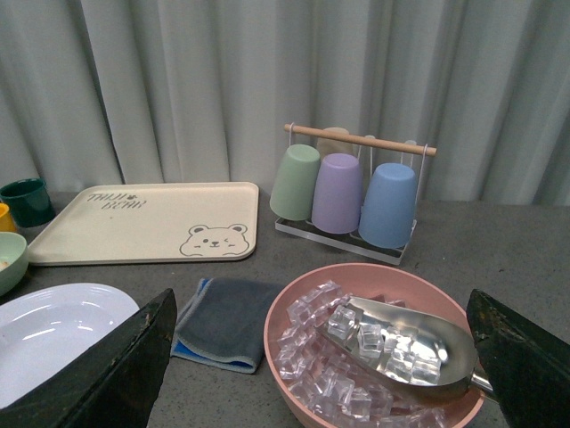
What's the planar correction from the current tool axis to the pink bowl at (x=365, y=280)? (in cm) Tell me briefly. The gripper should go 8.4 cm right and 19.8 cm down.
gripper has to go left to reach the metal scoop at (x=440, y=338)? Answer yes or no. no
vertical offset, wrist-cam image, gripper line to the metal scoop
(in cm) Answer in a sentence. Viewed through the wrist-mounted camera, the metal scoop is displaced vertically from the gripper's boresight by 18.5 cm down.
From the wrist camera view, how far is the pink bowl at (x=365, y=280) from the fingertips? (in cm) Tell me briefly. The pink bowl sits 32.6 cm from the gripper's fingertips.
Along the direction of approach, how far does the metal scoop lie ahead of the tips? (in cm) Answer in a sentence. Along where the gripper points, the separation between its tips and the metal scoop is 14.7 cm.
